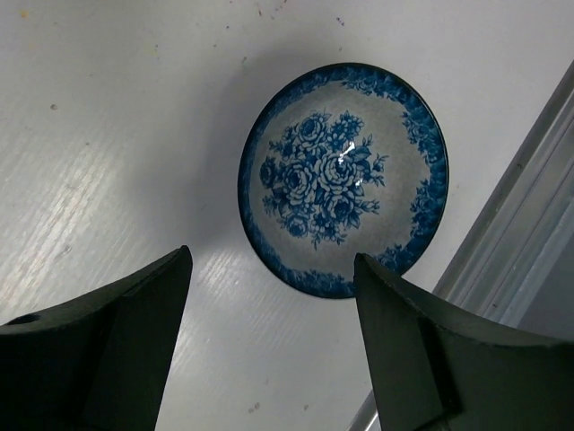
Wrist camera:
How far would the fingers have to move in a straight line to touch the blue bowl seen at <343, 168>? 9.8 cm.
